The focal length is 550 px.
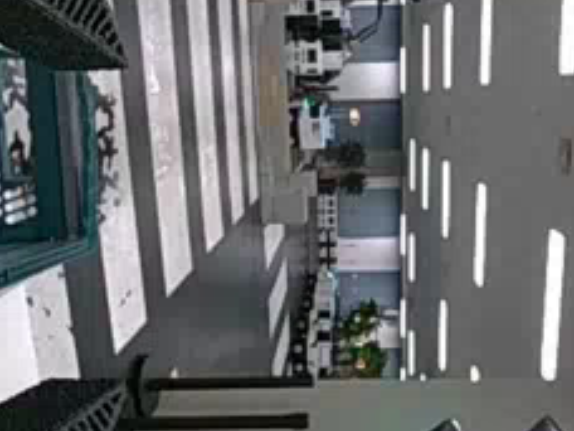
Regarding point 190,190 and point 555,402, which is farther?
point 190,190

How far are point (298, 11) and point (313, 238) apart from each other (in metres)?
5.141

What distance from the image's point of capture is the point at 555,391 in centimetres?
285.0

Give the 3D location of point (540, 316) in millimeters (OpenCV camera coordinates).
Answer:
(2104, 839, 4367)

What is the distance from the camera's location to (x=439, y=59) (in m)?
8.588

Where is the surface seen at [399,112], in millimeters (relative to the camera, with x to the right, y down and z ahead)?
(2402, -2202, 11540)

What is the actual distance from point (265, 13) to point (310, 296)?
5.867 metres

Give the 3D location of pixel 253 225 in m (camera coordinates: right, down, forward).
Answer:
(-0.353, 0.111, 5.938)

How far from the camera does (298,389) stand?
310.0 centimetres

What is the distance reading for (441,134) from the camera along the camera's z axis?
852.6 cm

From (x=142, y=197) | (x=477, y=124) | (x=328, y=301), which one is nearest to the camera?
(x=142, y=197)

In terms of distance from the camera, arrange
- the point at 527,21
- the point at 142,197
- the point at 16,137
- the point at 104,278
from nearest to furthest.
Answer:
the point at 16,137 → the point at 104,278 → the point at 142,197 → the point at 527,21

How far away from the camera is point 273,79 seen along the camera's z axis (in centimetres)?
692.3

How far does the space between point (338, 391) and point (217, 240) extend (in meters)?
1.832

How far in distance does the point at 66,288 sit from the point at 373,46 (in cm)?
1034.8

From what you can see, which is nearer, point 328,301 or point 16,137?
point 16,137

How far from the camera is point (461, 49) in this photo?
23.578ft

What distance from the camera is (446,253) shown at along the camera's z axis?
26.965 ft

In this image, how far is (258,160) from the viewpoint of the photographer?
6.466m

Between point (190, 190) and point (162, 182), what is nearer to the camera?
point (162, 182)

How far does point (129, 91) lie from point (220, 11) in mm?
2213

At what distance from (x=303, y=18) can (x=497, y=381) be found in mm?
6925

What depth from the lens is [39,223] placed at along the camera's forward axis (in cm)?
41.6
